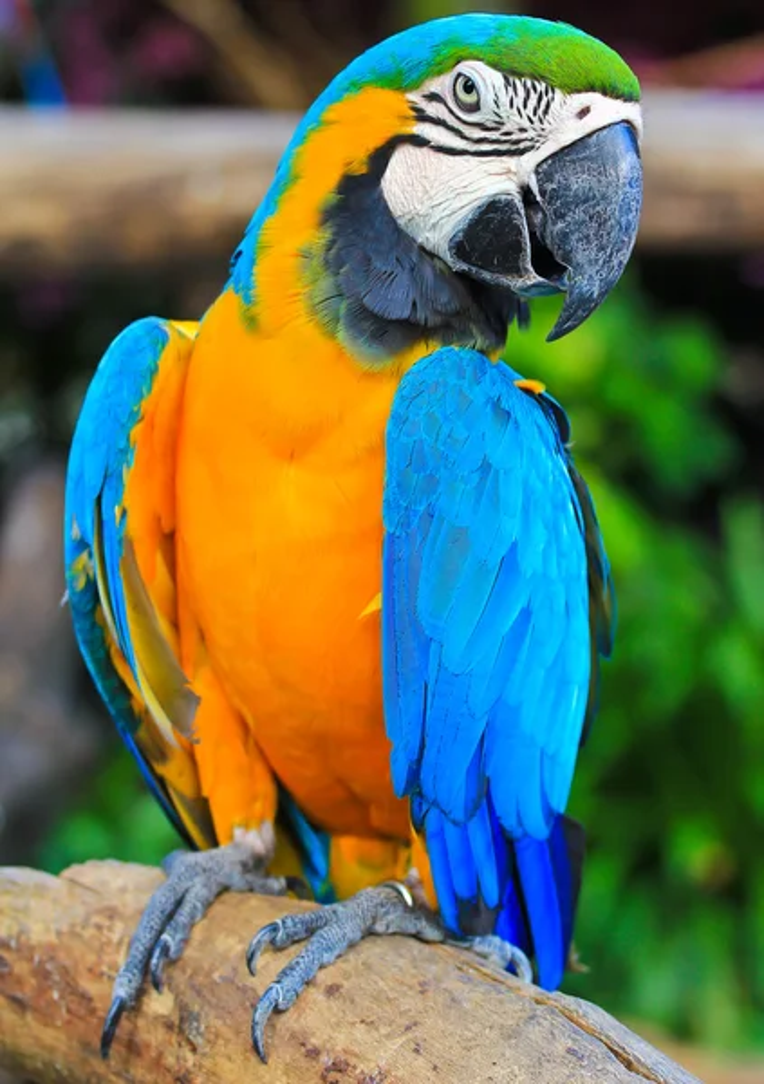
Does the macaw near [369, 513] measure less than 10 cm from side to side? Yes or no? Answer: no
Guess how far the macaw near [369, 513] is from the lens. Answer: 69.5 cm
